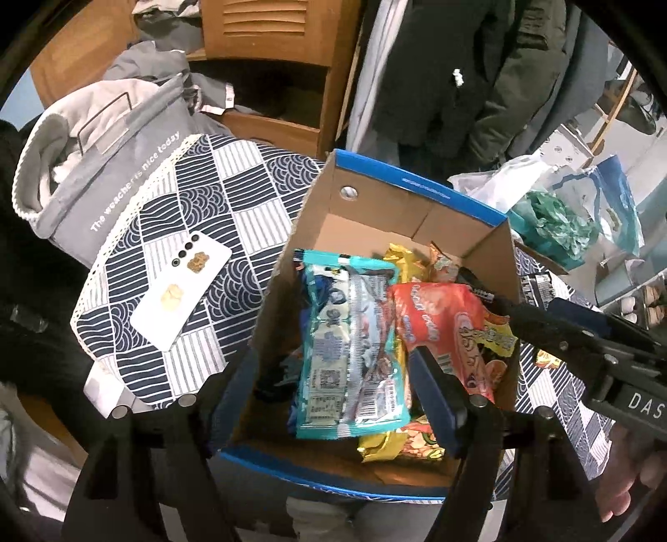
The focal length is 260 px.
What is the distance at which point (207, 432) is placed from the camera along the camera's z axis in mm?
61

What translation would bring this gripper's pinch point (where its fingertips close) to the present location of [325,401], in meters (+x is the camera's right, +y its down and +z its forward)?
(-0.004, 0.050, 0.036)

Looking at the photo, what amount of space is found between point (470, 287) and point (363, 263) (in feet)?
0.317

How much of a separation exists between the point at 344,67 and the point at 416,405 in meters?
0.700

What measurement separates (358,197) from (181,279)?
0.247 metres

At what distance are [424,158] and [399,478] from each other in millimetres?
692

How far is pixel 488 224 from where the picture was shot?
267 millimetres

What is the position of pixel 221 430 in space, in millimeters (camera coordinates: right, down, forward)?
(-36, 49, 68)

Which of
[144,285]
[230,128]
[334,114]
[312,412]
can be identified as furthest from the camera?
[230,128]

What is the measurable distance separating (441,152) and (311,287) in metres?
0.478

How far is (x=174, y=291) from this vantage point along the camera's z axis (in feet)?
0.903

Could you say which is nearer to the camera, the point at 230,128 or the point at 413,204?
the point at 413,204

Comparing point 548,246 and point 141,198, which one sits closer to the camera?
point 141,198

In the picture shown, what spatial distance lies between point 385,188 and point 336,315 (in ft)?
0.570

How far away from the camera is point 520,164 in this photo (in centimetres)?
38.0

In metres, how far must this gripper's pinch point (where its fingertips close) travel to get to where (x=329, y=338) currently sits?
0.051

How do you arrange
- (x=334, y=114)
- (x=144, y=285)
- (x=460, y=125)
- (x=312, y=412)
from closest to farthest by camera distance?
1. (x=312, y=412)
2. (x=144, y=285)
3. (x=460, y=125)
4. (x=334, y=114)

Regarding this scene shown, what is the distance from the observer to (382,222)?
0.333 meters

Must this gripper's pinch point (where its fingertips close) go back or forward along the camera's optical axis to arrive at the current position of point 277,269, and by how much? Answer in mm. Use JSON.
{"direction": "forward", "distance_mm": 54}

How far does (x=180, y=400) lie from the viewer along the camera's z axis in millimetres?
69

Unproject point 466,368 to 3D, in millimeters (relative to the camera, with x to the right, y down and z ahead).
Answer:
(103, 67, 167)

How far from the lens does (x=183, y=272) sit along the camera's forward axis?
0.941ft

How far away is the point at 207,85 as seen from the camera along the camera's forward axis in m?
0.555

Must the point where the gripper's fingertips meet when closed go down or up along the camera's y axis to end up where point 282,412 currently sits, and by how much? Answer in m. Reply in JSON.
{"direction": "down", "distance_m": 0.090}

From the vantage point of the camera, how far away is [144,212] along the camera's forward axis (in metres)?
0.299

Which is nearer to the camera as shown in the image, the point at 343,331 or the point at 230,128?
the point at 343,331

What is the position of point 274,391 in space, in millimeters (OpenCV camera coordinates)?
(-47, 89, 191)
